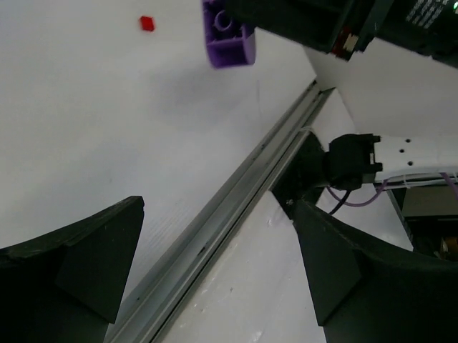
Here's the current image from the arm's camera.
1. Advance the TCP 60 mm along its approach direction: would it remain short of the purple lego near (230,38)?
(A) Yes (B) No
A
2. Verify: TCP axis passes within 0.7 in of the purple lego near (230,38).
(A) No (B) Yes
A
